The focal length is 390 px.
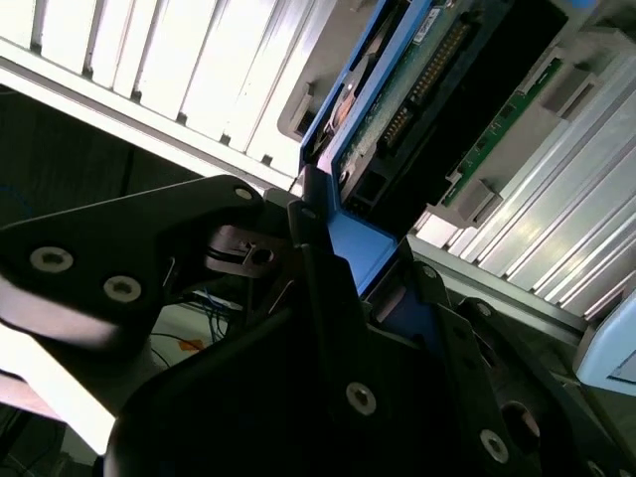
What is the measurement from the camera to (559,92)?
0.302 metres

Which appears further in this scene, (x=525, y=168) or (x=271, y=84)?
(x=525, y=168)

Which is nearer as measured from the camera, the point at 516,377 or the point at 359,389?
the point at 359,389

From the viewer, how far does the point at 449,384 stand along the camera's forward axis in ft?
0.258

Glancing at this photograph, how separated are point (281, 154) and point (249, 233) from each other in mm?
255

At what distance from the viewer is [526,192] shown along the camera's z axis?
0.364m

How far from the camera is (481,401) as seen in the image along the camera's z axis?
0.077m

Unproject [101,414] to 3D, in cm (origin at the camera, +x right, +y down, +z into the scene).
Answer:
(-3.4, 2.8, 6.1)

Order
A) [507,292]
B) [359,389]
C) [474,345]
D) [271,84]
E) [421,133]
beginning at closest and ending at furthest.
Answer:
[359,389], [474,345], [421,133], [271,84], [507,292]

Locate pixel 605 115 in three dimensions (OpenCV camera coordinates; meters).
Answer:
(0.243, -0.102, 0.328)

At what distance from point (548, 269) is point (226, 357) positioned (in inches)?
16.89

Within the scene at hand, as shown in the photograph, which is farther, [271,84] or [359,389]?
[271,84]

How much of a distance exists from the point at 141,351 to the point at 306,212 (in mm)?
60

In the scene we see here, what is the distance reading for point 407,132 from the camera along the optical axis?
11.5 cm

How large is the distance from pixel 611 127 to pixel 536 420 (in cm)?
34.0

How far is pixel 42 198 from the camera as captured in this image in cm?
129.7

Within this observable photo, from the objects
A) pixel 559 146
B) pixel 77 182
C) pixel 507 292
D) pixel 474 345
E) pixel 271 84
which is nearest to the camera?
pixel 474 345

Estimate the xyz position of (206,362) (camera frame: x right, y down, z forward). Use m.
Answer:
(-0.018, 0.021, 0.065)

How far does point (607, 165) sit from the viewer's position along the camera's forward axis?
350 mm

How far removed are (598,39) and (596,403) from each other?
166.9 centimetres

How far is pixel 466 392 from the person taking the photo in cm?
7.7

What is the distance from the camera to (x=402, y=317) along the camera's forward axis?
113mm

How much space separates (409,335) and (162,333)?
1462 mm
